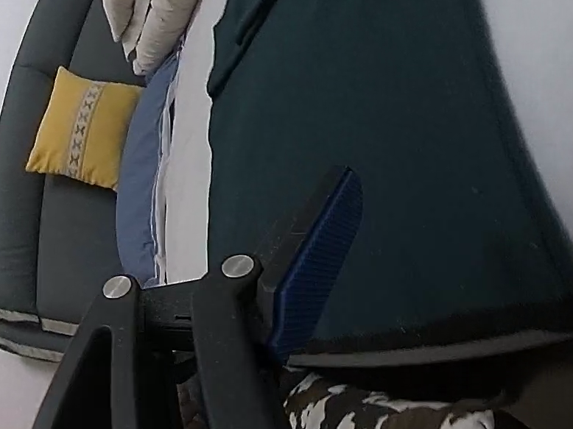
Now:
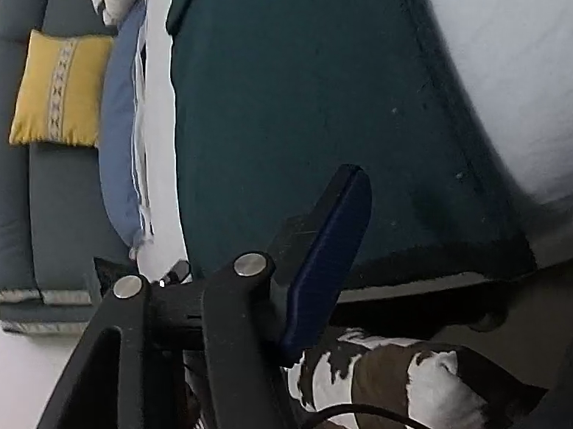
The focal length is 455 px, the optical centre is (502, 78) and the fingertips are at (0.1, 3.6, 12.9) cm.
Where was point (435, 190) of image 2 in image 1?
[507, 254]
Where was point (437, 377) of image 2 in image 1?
out of view
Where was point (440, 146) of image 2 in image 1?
[515, 218]
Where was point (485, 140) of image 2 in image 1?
[557, 215]
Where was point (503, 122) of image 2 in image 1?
out of view
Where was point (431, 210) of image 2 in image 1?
[501, 270]
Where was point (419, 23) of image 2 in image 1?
[497, 117]
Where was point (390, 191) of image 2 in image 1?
[457, 259]
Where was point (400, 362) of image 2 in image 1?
[431, 423]
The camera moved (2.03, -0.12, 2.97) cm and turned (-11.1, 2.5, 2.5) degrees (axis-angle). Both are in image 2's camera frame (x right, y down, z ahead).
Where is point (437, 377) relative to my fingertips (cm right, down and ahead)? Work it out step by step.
Match in image 1: out of view, so can't triangulate
Depth by eye ≈ 23.5 cm
Right of the camera ≈ -4.0 cm
Down from the camera ≈ 18.5 cm
Offset = (right, down, depth) - fingertips = (-4.0, 18.5, 23.5) - (0.1, 3.6, 12.9) = (-4.1, 14.9, 10.6) cm
Between the fingers? no
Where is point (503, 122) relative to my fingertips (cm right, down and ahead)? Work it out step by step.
Match in image 1: out of view, so can't triangulate
Depth by eye ≈ 13.6 cm
Right of the camera = (x - centre x) * depth / focal length = (503 - 502) * 13.6 / 455 = 0.0 cm
Down from the camera = (y - centre y) * depth / focal length = (122 - 78) * 13.6 / 455 = 1.3 cm
Offset = (right, down, depth) - fingertips = (0.0, 1.3, 13.6) - (0.1, 3.6, 12.9) = (-0.1, -2.3, 0.7) cm
Between the fingers? no
